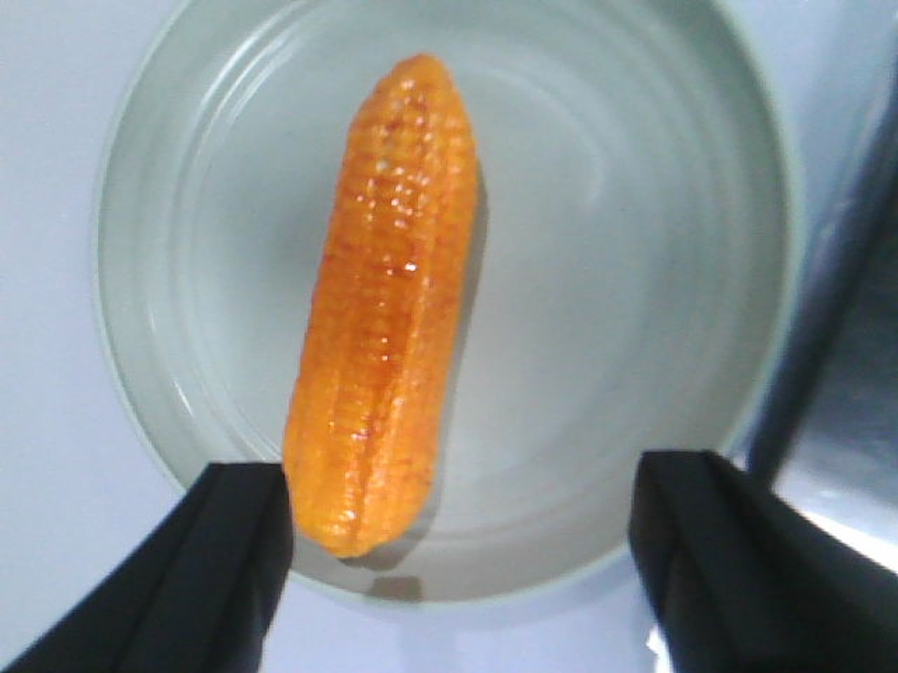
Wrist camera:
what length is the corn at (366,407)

5.2 inches

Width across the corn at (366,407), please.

1.5 inches

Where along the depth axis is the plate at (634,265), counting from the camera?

7.8 inches

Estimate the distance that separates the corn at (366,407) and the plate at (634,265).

3.4 inches

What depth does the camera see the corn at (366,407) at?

7.0 inches

